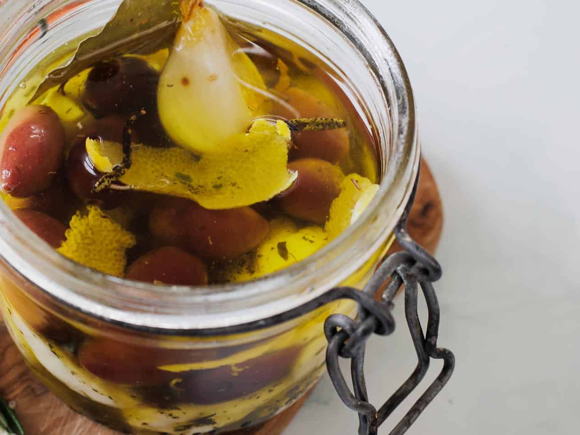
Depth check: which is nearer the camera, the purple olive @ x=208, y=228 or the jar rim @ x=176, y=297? The jar rim
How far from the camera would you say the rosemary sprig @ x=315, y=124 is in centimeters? About 27.8 cm
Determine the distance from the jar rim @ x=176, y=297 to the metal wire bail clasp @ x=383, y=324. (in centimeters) About 4.1 cm
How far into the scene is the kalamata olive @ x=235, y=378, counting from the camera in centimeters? About 25.5 cm
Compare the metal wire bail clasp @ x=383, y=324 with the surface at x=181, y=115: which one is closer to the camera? The metal wire bail clasp @ x=383, y=324
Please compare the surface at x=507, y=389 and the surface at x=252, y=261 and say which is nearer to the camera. The surface at x=252, y=261
